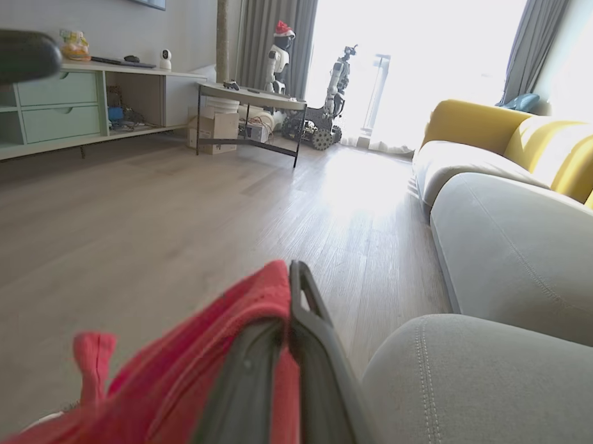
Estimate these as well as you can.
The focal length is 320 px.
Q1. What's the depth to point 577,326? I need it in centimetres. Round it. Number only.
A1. 57

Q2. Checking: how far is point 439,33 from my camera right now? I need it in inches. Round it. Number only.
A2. 130

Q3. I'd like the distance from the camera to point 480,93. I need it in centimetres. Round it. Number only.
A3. 336

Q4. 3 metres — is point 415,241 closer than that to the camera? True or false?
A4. True.

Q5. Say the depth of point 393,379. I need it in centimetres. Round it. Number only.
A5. 42

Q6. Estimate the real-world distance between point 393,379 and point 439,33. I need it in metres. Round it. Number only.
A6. 3.85

